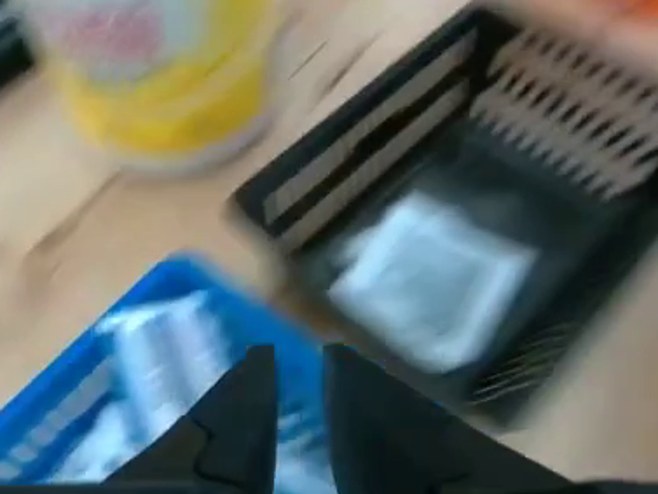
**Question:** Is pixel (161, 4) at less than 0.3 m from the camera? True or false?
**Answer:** true

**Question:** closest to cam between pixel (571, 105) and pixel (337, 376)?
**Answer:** Pixel (337, 376), it seems.

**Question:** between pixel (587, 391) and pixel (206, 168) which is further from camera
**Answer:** Pixel (206, 168) is the more distant one.

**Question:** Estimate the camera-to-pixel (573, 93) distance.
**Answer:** Somewhere near 0.259 m.

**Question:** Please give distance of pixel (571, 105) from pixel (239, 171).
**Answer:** Close to 0.150 m.

